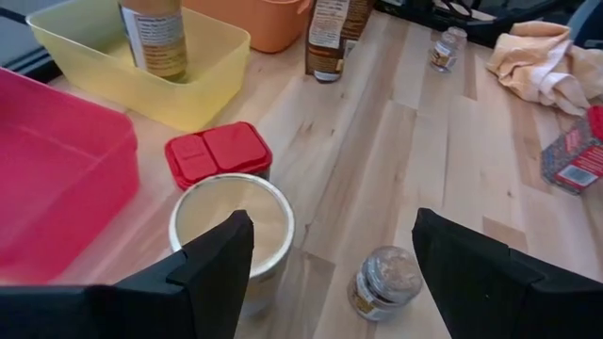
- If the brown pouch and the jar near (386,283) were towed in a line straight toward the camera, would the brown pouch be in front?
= no
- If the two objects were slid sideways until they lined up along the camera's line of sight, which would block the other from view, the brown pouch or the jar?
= the jar
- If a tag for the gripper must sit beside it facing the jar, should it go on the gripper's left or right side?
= right
